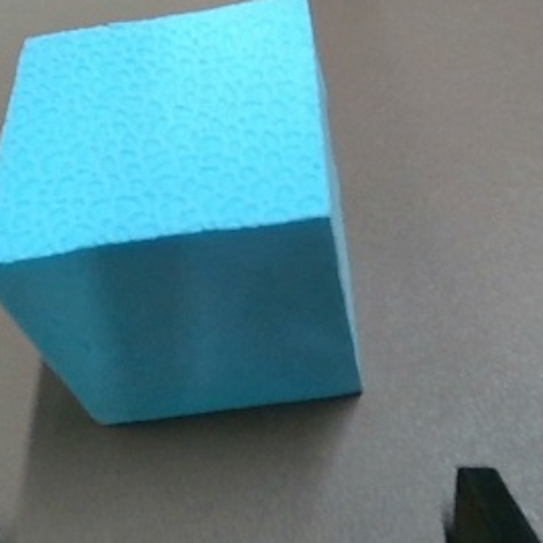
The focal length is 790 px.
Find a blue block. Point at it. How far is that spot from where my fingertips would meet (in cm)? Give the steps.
Where the fingertips would meet: at (233, 483), depth ≈ 16.4 cm
Blue block: at (161, 243), depth ≈ 12.9 cm
Ahead = object depth - fingertip depth = 12.9 - 16.4 = -3.5 cm
Right of the fingertips ≈ -0.9 cm
Down from the fingertips ≈ -5.2 cm
Distance = √(ahead² + right² + down²) = √((-3.5)² + (-0.9)² + (-5.2)²) = 6.3 cm
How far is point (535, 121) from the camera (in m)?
0.21
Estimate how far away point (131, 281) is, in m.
0.14
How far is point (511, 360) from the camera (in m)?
0.17
